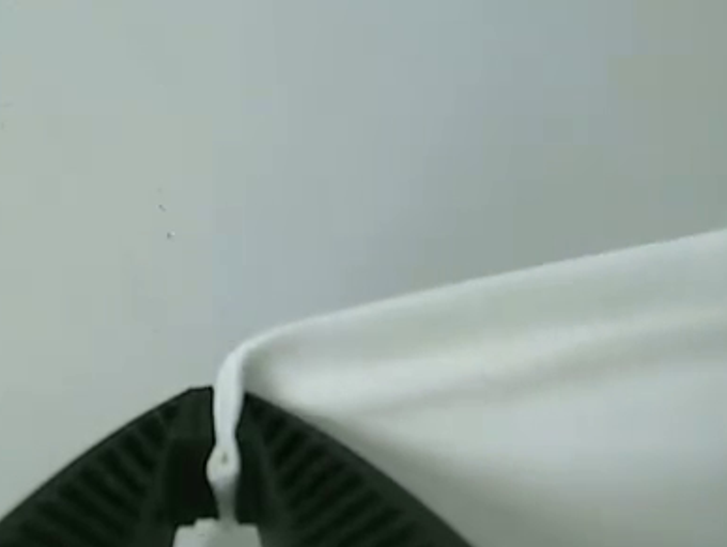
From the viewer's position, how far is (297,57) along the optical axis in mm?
339

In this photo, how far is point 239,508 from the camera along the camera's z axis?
121 millimetres

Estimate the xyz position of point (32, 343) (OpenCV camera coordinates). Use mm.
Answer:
(-142, 30, 352)

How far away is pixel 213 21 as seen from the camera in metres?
0.325

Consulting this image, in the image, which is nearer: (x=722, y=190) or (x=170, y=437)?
(x=170, y=437)

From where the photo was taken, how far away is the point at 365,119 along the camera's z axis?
0.358 metres

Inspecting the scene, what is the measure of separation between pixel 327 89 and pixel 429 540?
0.273m

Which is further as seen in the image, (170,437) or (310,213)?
(310,213)

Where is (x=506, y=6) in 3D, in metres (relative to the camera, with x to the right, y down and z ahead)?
(0.058, -0.110, 0.358)

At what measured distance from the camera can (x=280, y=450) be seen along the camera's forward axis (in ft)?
0.382

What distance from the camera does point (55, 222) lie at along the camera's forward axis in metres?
0.333

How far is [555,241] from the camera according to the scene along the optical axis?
16.21 inches

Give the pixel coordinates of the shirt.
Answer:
(573,433)

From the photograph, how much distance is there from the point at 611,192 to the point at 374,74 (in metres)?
0.132

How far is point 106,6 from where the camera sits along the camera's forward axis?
1.023 ft

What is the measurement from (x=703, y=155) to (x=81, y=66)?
0.284 m

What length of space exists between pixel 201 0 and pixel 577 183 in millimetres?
190

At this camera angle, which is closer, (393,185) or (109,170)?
(109,170)
